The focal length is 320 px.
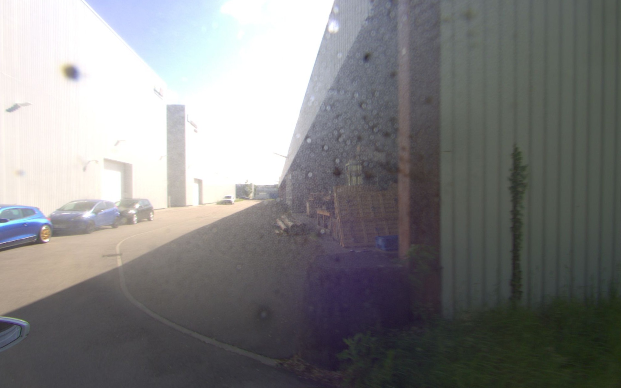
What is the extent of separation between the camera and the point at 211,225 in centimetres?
1649

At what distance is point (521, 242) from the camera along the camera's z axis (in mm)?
3494

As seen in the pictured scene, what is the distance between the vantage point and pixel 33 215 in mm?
10898

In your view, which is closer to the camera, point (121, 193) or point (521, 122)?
point (521, 122)

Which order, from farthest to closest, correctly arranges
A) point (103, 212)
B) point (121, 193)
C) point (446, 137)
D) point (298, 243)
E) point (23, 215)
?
1. point (121, 193)
2. point (103, 212)
3. point (23, 215)
4. point (298, 243)
5. point (446, 137)

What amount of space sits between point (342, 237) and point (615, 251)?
563cm

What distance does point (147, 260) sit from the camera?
8243mm

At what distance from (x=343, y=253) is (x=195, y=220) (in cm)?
1736

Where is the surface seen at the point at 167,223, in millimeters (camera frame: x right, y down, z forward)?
(-8896, 1409, 19732)

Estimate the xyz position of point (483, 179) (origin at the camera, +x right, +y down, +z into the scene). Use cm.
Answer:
(187, -21, 344)

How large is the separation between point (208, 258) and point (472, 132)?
658cm

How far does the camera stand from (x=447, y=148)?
3.37 metres

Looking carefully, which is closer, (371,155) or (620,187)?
(620,187)

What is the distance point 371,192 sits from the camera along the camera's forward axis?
9.16 m

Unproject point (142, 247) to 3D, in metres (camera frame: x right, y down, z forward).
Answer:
(-5.59, 1.51, 10.54)

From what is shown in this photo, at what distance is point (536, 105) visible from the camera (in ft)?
11.5

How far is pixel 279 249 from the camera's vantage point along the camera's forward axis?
8.76 m

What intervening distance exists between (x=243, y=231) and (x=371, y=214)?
6.25 metres

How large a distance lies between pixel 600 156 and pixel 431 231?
2108 millimetres

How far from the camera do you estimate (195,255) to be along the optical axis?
28.1ft

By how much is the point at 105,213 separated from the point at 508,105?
17.2 metres

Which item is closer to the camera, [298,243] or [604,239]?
[604,239]

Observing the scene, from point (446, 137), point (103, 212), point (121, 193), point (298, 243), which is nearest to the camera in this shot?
point (446, 137)
